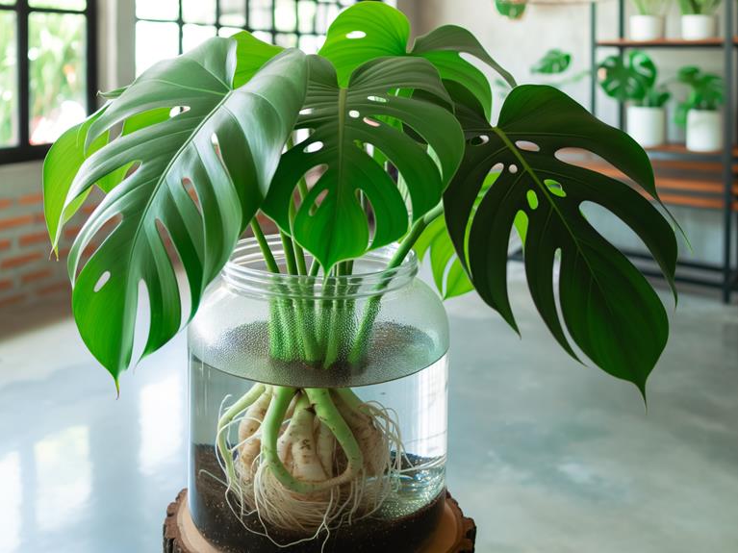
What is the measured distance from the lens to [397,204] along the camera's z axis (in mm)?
906

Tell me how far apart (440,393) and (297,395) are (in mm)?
205

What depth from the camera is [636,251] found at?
208 inches

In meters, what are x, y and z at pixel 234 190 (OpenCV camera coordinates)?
(-0.11, -0.07, 0.82)

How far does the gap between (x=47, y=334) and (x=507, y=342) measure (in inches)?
70.6

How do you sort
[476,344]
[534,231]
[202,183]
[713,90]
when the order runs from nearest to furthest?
[202,183], [534,231], [476,344], [713,90]

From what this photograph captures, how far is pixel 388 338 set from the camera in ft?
3.59

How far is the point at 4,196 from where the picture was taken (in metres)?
4.07

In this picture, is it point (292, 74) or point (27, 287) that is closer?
point (292, 74)

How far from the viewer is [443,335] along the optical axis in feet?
3.78

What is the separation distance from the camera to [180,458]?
265 cm

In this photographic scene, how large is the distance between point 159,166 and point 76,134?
0.34 m

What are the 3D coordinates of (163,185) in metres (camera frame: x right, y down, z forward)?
(-0.18, -0.08, 0.85)

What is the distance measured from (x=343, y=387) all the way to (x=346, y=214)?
239 mm

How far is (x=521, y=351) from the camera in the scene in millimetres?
3725

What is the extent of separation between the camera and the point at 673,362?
11.8 feet

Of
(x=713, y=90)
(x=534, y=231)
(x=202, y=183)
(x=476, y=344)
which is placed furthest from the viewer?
(x=713, y=90)

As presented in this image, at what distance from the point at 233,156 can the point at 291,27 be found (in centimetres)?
500

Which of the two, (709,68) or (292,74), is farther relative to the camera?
(709,68)

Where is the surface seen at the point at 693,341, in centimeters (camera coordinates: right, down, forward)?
(128, 26, 386)

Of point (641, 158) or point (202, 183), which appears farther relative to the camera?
point (641, 158)

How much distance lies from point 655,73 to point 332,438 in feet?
13.5

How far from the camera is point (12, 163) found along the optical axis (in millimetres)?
4172
